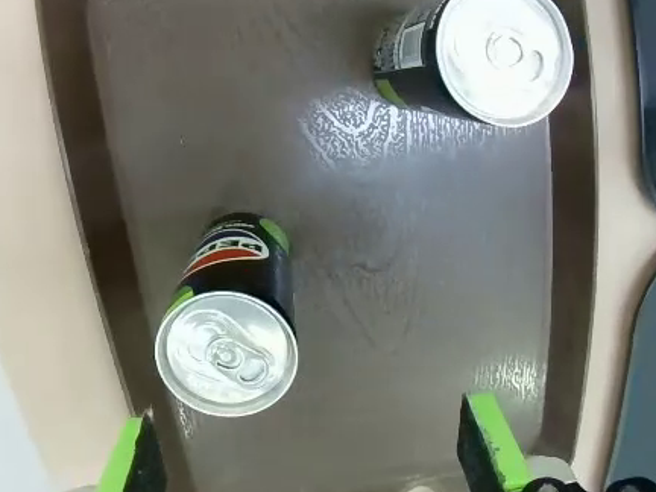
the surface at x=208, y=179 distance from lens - 11.4 in
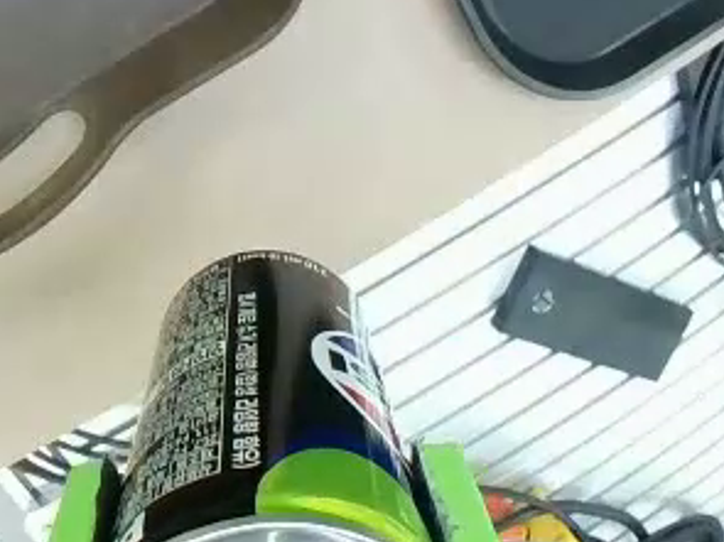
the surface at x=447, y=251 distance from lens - 22.2 in
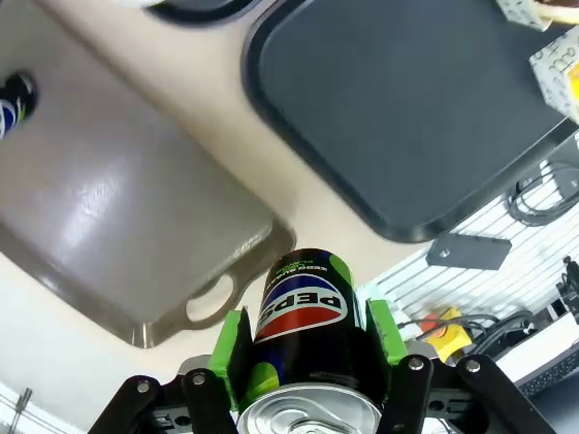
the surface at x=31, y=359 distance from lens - 21.9 in
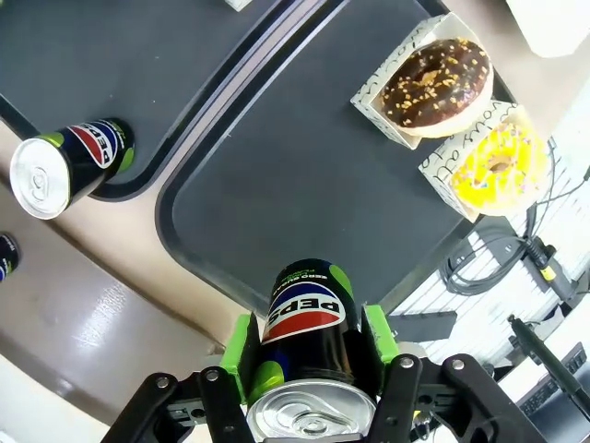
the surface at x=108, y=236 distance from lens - 11.8 in
